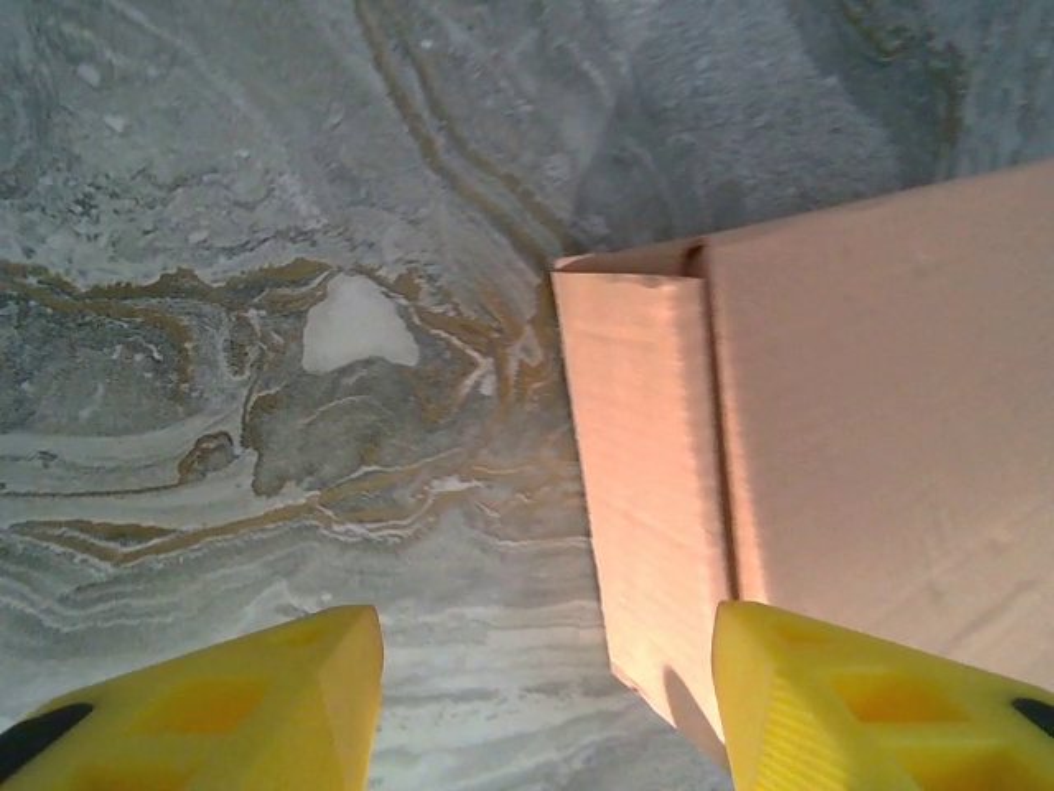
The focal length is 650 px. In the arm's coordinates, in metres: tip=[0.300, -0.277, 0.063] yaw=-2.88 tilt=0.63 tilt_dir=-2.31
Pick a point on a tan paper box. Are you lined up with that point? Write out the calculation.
Tan paper box: at (814, 394)
Spot straight below the gripper: (424, 544)
Error right in the image ≈ 0.059 m
Error up in the image ≈ 0.032 m
Image right, in the arm's axes = (cos(yaw), sin(yaw)) = (cos(-2.88), sin(-2.88)) = (-0.966, -0.259)
Image up, in the arm's axes = (-sin(yaw), cos(yaw)) = (0.259, -0.966)
Move = error right × image right + error up × image up = 0.059 × (-0.966, -0.259) + 0.032 × (0.259, -0.966) = (-0.049, -0.046) m
Goal = tip + move = (0.300, -0.277) + (-0.049, -0.046) = (0.251, -0.323) m
Distance to move = √((-0.049)² + (-0.046)²) = 0.067 m
Lined up (within 0.02 m)? 0.067 ≥ 0.02, so no
